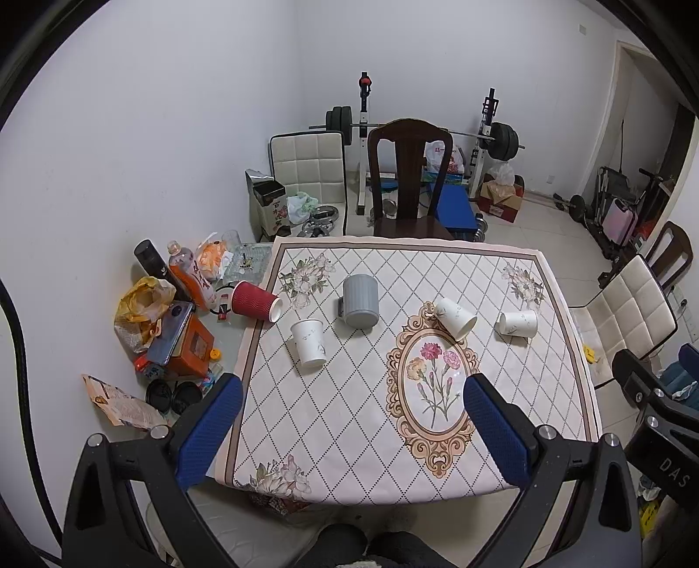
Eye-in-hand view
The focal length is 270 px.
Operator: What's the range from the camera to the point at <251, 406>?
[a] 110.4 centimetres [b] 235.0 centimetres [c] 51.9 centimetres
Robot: c
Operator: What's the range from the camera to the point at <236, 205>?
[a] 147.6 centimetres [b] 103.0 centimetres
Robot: b
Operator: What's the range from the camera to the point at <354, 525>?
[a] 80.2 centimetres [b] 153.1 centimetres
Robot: a
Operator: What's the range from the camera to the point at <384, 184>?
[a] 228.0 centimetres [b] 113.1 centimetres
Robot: a
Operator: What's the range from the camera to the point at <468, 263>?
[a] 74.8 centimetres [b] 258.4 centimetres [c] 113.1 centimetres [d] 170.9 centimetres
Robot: a
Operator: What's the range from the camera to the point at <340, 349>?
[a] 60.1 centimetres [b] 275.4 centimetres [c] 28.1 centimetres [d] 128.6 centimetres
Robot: a
